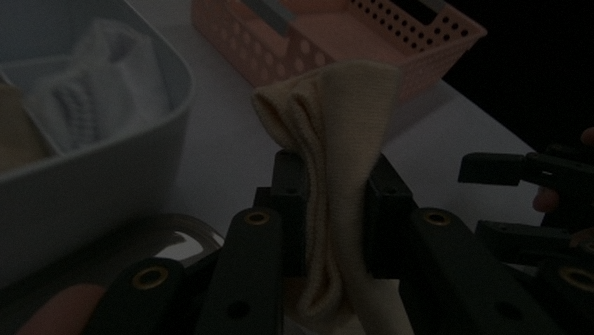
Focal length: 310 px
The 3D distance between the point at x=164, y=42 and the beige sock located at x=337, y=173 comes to 12.0 cm.
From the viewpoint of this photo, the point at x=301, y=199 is 7.8 cm away.
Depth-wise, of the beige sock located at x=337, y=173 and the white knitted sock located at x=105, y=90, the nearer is the beige sock.
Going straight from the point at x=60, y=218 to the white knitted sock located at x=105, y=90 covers 5.6 cm.
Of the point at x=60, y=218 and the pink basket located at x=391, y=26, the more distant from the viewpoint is the pink basket located at x=391, y=26.
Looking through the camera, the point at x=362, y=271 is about 8.8 cm away.
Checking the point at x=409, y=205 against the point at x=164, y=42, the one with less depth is the point at x=409, y=205.
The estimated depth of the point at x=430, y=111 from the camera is 37.3 cm.
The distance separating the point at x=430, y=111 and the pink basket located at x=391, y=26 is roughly 16.2 cm.
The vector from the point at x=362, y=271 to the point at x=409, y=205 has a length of 2.5 cm.
